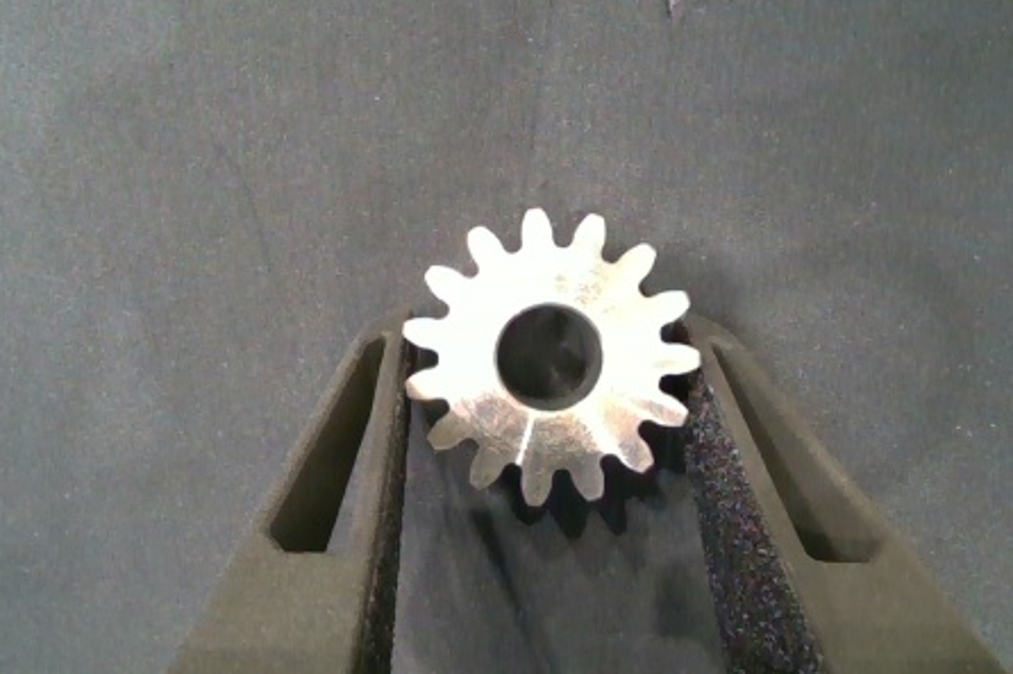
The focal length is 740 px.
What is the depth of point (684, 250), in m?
0.13
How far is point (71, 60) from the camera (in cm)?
13.2
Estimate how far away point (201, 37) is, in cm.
13.1
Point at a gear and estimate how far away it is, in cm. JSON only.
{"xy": [557, 357], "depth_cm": 12.3}
